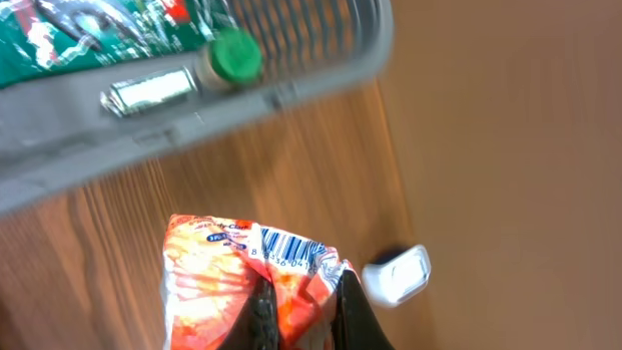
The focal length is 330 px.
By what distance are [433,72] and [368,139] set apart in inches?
7.50

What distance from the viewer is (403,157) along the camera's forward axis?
30.43 inches

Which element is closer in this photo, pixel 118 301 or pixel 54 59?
pixel 54 59

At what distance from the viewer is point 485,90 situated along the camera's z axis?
57.6 centimetres

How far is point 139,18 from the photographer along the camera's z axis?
410 millimetres

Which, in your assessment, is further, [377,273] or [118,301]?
[377,273]

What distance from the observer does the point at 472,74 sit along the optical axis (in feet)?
1.918

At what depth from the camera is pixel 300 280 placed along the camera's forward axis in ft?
0.283

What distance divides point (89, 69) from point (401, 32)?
556mm

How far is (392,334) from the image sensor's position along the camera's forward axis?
0.770 metres

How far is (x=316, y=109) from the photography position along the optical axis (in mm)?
644

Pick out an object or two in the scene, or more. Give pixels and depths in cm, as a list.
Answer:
- green packet (88, 30): 37.6 cm
- green-capped bottle (233, 57): 41.2 cm

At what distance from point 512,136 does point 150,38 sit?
58.9 cm

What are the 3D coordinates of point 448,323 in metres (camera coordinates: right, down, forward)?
(0.354, 0.383, 0.833)

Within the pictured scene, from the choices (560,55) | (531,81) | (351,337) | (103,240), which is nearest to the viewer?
(351,337)

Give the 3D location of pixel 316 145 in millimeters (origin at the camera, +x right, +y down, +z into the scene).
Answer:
(10, -57, 642)

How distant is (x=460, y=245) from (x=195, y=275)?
2.427ft

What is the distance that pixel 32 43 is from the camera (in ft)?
1.133
